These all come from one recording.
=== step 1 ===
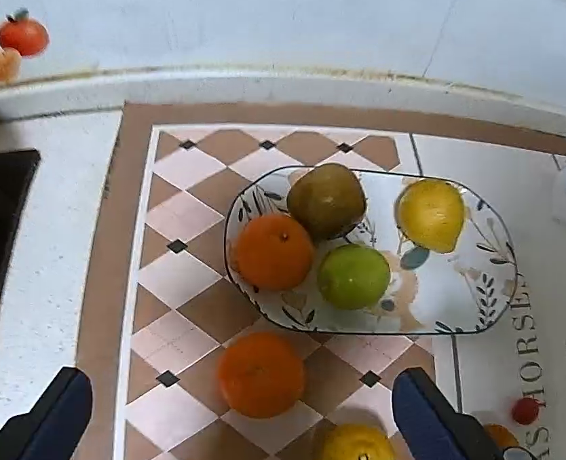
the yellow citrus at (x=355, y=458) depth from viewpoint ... 24.8 centimetres
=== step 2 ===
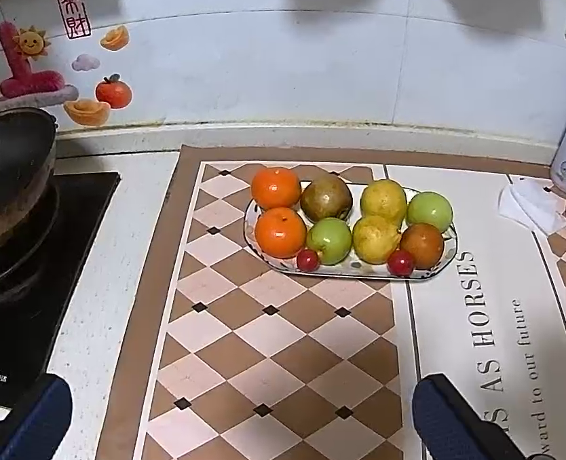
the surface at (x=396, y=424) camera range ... 38.6 centimetres
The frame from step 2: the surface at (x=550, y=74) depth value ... 54.8 centimetres
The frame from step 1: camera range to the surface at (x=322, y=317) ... 33.8 centimetres
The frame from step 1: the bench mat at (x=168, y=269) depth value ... 36.2 centimetres
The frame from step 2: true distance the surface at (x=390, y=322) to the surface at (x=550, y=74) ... 49.1 centimetres
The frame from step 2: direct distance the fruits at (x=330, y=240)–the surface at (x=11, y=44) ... 58.6 centimetres
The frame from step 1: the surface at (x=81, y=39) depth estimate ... 37.5 centimetres
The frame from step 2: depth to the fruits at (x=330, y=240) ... 48.0 centimetres
